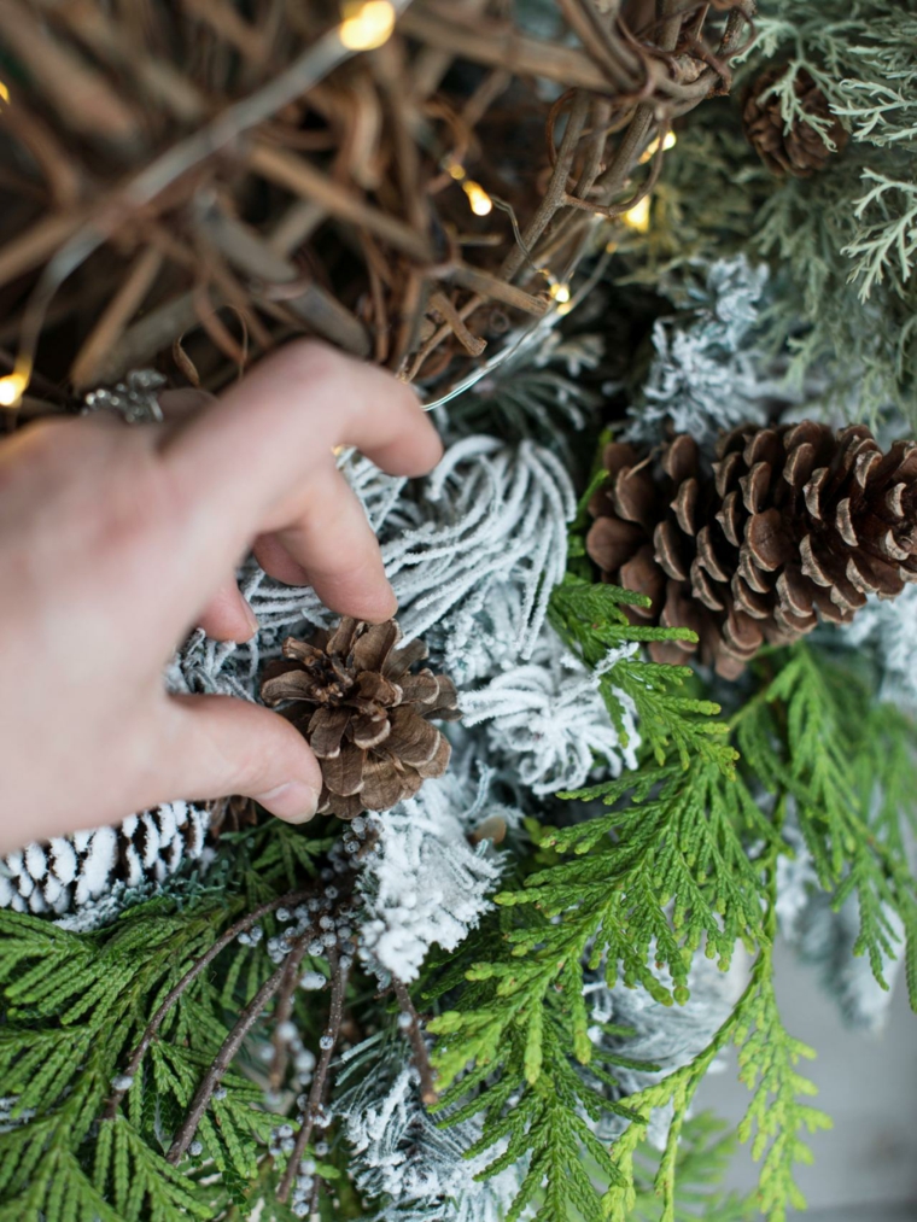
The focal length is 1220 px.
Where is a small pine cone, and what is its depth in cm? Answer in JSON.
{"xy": [364, 714], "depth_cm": 25.7}
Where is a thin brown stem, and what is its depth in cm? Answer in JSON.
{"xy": [319, 1074], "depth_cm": 26.2}
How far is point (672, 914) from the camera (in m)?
0.273
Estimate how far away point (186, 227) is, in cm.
19.0
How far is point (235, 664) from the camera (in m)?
0.271
